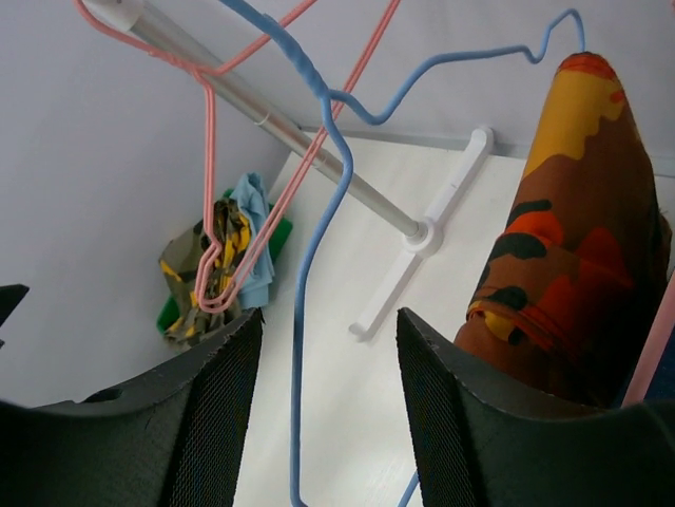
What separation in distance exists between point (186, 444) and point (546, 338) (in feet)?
0.698

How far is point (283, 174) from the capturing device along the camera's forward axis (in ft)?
3.186

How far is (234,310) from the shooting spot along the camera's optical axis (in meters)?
0.765

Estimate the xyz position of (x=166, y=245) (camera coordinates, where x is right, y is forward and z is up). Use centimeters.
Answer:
(-39.2, 94.3, 2.6)

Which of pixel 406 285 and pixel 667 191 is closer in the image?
pixel 667 191

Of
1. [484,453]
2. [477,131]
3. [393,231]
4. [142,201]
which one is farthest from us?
[142,201]

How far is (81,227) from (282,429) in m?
0.566

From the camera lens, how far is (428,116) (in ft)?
2.168

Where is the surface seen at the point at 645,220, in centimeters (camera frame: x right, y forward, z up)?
(20.0, 26.5, 2.4)

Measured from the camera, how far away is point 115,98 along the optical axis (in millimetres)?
795

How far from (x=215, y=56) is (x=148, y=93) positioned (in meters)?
0.158

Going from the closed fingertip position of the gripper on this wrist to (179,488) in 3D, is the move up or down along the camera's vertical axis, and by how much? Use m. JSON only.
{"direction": "down", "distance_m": 0.020}

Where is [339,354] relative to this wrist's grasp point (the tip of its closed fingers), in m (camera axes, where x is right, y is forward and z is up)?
(0.006, 0.512, -0.135)

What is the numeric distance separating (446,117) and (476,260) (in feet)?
0.759

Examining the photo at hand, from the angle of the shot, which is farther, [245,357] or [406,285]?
[406,285]

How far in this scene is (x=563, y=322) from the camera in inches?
9.14

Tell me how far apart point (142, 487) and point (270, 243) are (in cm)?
79.1

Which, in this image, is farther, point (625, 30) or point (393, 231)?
point (393, 231)

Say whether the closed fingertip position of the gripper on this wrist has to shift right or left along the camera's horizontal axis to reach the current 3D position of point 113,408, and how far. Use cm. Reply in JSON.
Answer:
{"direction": "left", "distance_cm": 3.1}

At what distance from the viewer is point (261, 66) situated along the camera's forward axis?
0.792 meters

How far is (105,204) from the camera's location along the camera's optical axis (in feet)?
2.760

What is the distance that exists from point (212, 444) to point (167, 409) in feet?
0.083

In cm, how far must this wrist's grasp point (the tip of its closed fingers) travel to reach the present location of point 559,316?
15.2

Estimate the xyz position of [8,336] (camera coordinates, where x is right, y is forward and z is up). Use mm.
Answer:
(-647, 804, -156)

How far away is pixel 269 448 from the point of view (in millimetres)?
684

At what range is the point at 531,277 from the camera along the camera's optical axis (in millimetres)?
226

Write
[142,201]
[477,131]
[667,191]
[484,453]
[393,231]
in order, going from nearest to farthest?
1. [484,453]
2. [667,191]
3. [477,131]
4. [393,231]
5. [142,201]
